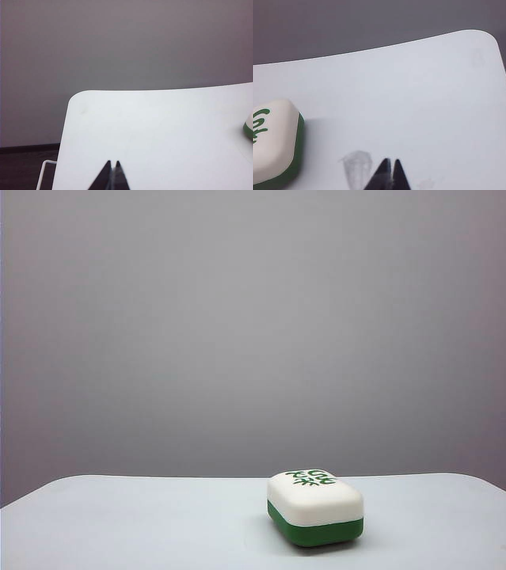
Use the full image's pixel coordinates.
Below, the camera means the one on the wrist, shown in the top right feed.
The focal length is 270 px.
Query: By how much, and which way, is the mahjong near (257, 155) off to the side of the gripper, in m? Digits only. Count right as positive.
Result: -0.157
Query: what's the forward distance to the mahjong near (257, 155) from the fingertips along the gripper's axis
Report lengths in m. Digits only.
Result: 0.123
